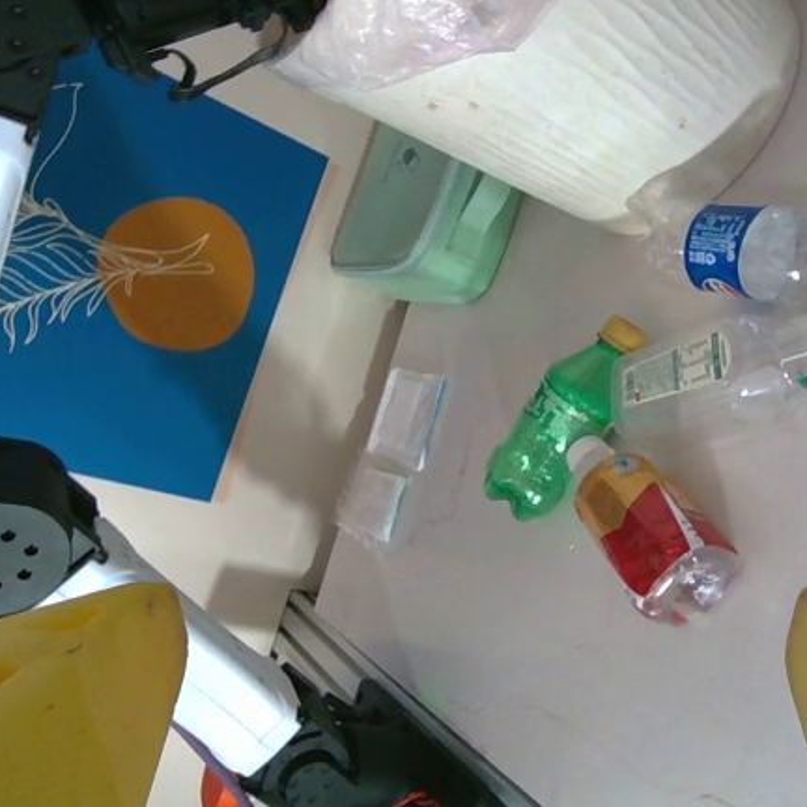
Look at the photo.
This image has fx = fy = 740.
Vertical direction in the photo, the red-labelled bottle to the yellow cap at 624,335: up.
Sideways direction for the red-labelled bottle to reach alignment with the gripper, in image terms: left.
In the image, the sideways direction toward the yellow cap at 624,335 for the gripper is right.
